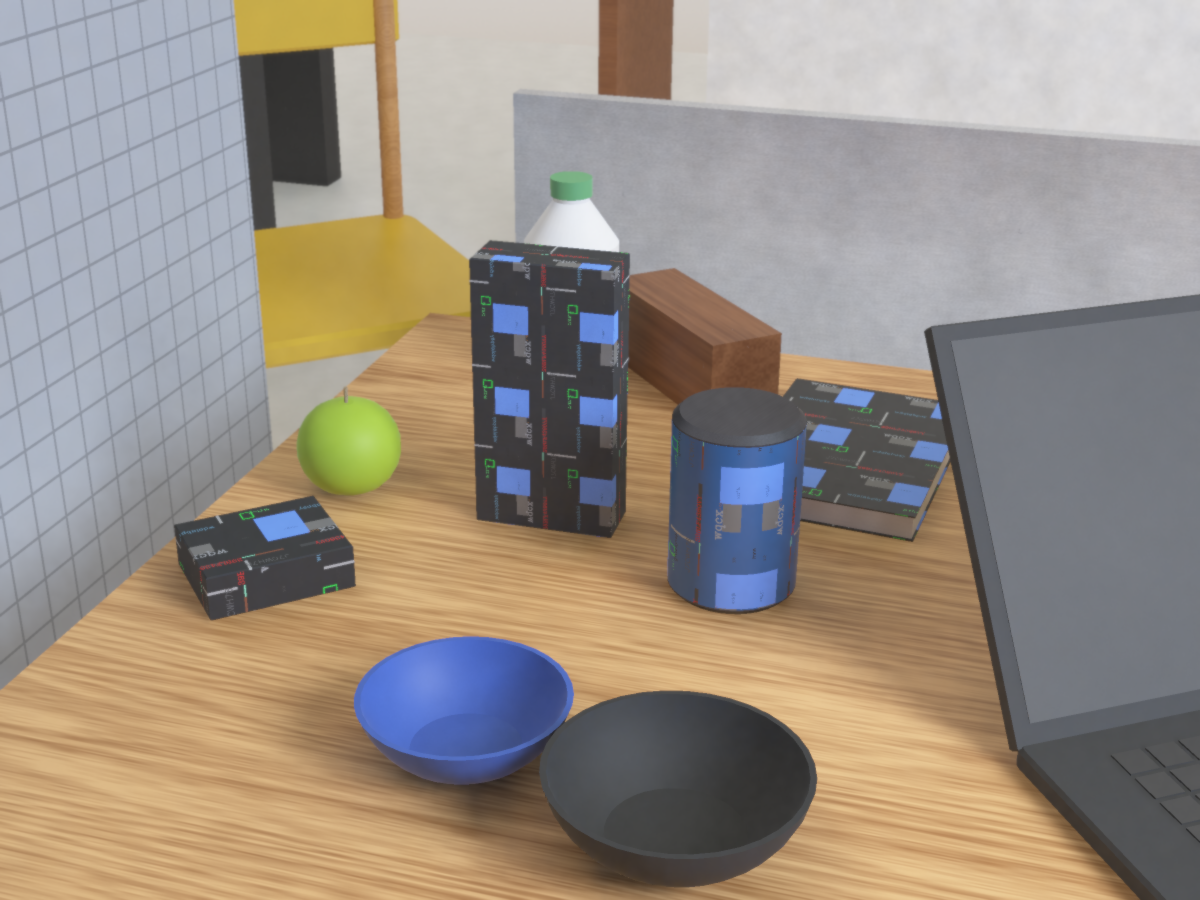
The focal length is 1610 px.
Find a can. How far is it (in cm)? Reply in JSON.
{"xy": [735, 499], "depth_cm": 86.8}
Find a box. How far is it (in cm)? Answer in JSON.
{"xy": [264, 557], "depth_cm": 90.2}
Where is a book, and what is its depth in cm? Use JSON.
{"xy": [869, 458], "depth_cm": 104.7}
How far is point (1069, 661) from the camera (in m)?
0.79
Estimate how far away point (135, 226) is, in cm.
119.1
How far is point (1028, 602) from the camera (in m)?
0.79
